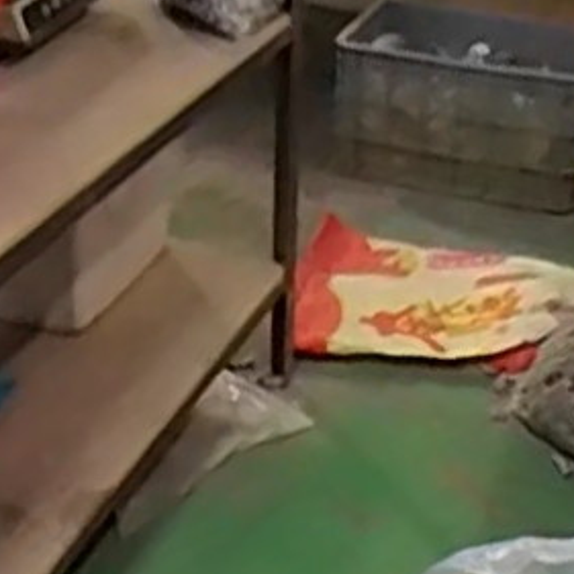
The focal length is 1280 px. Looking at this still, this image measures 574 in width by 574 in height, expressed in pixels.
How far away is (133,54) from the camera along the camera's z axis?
1517mm

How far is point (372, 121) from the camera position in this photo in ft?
7.96

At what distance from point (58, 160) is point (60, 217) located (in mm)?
133

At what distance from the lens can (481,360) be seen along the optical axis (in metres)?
1.98

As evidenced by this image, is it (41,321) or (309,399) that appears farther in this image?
(309,399)

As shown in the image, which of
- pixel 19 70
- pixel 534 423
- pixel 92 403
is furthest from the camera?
pixel 534 423

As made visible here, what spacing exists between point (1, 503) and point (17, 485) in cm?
5.2

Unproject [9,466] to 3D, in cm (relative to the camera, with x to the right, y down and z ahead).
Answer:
(-31.3, 20.3, 145.1)

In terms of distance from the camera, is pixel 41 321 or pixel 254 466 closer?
pixel 41 321

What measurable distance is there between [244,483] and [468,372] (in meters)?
0.41

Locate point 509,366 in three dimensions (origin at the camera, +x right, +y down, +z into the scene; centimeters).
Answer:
(34.3, 12.3, 195.7)

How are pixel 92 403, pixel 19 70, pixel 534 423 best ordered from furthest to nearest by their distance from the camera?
pixel 534 423 → pixel 92 403 → pixel 19 70

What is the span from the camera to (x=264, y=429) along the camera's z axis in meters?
1.89

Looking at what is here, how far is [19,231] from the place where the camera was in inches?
44.60

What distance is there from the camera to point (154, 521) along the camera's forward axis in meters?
1.69

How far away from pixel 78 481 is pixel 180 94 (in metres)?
0.46

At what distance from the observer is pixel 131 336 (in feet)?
5.31

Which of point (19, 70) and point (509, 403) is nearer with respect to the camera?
point (19, 70)

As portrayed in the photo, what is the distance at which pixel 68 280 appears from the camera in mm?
1636

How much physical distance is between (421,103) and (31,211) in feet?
4.42

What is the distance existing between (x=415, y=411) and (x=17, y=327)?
638 millimetres

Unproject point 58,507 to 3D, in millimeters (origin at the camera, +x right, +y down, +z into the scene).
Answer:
(-252, 243, 1411)

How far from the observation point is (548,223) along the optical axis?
8.210 ft
